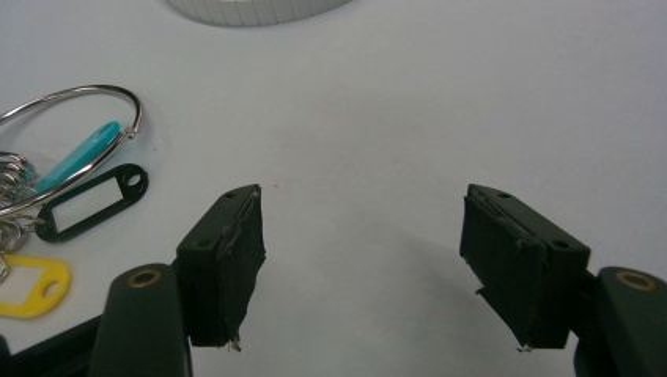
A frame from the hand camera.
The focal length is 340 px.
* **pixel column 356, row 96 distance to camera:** 163 mm
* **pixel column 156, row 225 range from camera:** 140 mm
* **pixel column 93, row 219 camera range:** 142 mm
